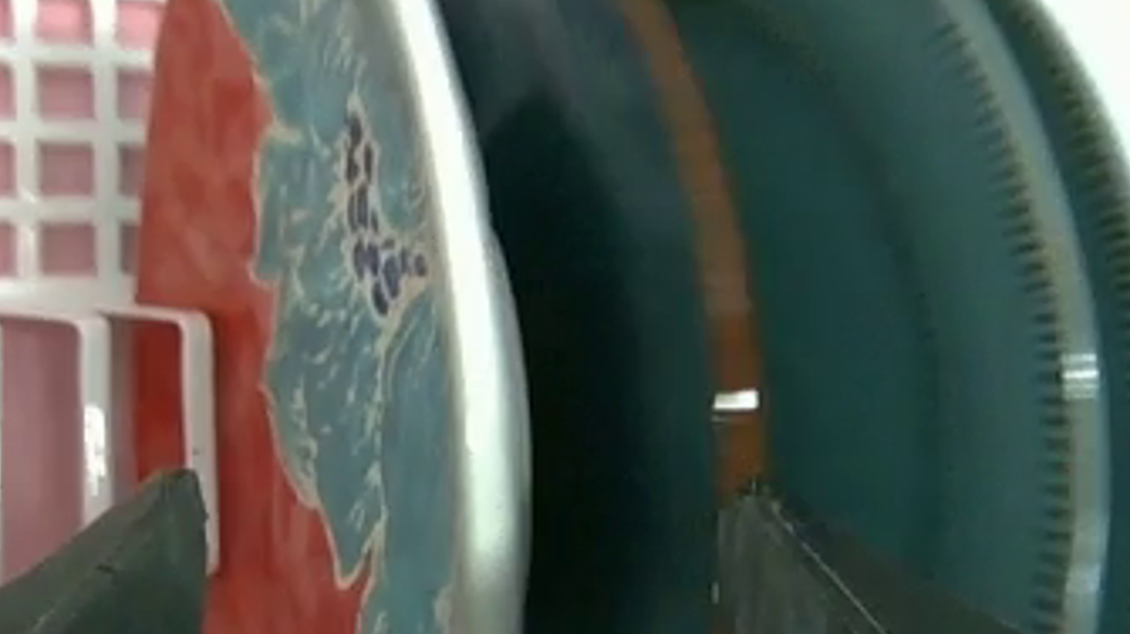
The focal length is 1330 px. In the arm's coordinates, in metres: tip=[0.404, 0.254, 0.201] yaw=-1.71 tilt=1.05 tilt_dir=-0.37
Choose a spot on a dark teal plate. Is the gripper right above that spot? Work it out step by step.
Dark teal plate: at (915, 261)
Spot straight below the gripper: (449, 503)
Offset right in the image: about 0.073 m
Offset up in the image: about 0.033 m
Image right, in the arm's axes = (cos(yaw), sin(yaw)) = (cos(-1.71), sin(-1.71)) = (-0.139, -0.990)
Image up, in the arm's axes = (-sin(yaw), cos(yaw)) = (0.990, -0.139)
Move = offset right * image right + offset up * image up = 0.073 * (-0.139, -0.990) + 0.033 * (0.990, -0.139) = (0.023, -0.077) m
Target = tip + move = (0.404, 0.254) + (0.023, -0.077) = (0.427, 0.177) m
Length of the move = sqrt(0.023^2 + (-0.077)^2) = 0.080 m
Lined up (within 0.02 m)? 0.080 >= 0.02, so no
